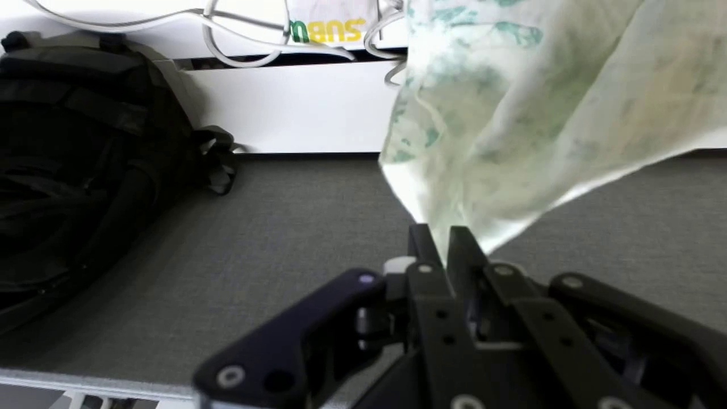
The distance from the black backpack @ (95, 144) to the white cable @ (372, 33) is 40.1 centimetres.
